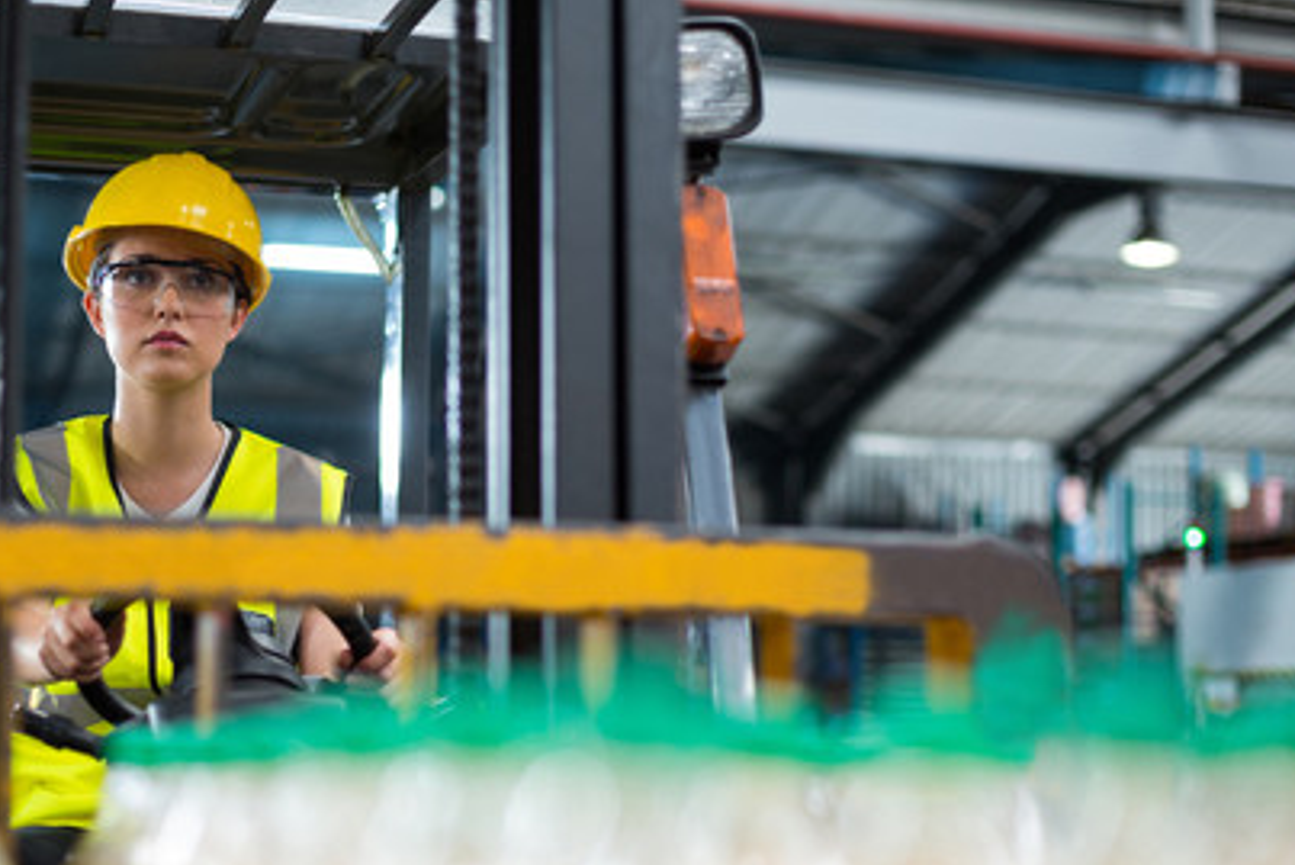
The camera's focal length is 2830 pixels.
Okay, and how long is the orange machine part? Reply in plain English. From one end to the other, the orange machine part is roughly 0.7 ft.
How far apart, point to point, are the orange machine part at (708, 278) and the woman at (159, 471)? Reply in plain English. Going straight from the orange machine part at (708, 278) to the woman at (159, 471) covers 2.4 ft.
